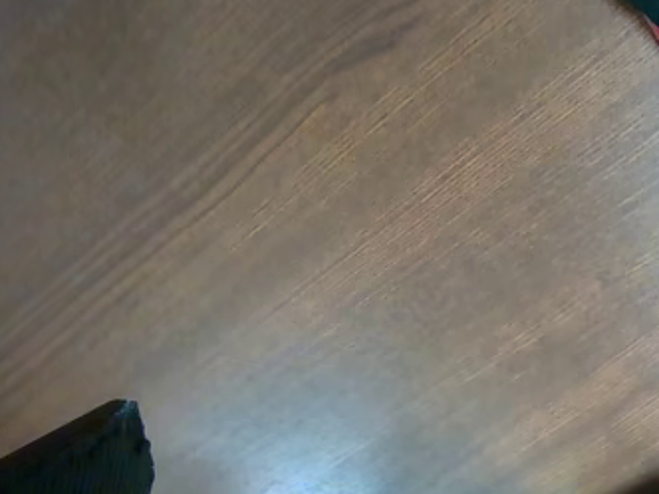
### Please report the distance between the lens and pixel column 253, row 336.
Roughly 430 millimeters from the viewpoint.

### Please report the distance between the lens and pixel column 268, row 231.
Roughly 399 millimeters from the viewpoint.

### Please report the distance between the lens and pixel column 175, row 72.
Roughly 381 millimeters from the viewpoint.

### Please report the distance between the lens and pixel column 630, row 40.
Roughly 301 millimeters from the viewpoint.

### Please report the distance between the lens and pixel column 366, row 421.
Roughly 429 millimeters from the viewpoint.

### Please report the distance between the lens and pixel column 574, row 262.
Roughly 351 millimeters from the viewpoint.

